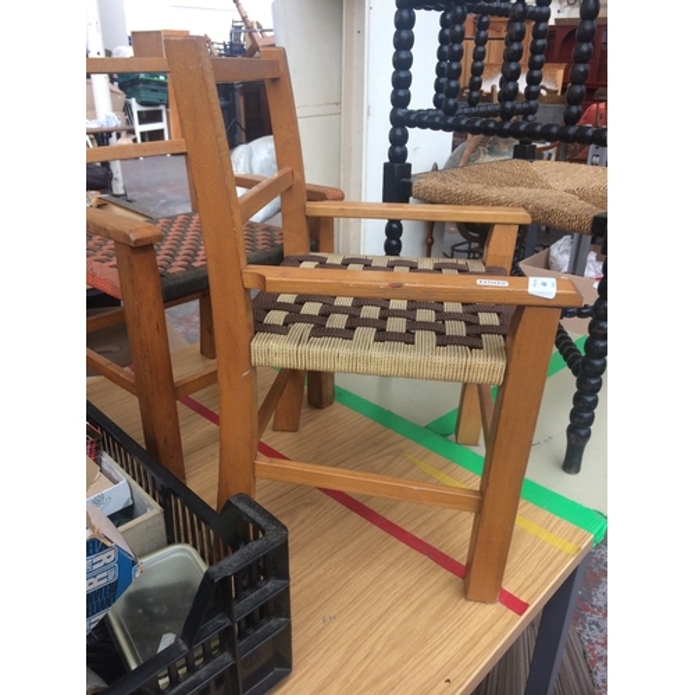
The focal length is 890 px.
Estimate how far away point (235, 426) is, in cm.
102.3
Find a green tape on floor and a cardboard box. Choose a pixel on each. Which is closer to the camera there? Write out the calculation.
Green tape on floor: at (474, 464), depth ≈ 129.5 cm
Cardboard box: at (106, 566), depth ≈ 85.3 cm
Comparison: 85.3 < 129.5
Closer to the camera: cardboard box
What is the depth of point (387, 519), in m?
1.18
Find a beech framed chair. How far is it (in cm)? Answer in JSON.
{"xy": [357, 317], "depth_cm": 104.5}
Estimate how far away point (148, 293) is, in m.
1.10
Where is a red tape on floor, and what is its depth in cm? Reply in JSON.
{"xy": [375, 519], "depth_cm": 118.3}
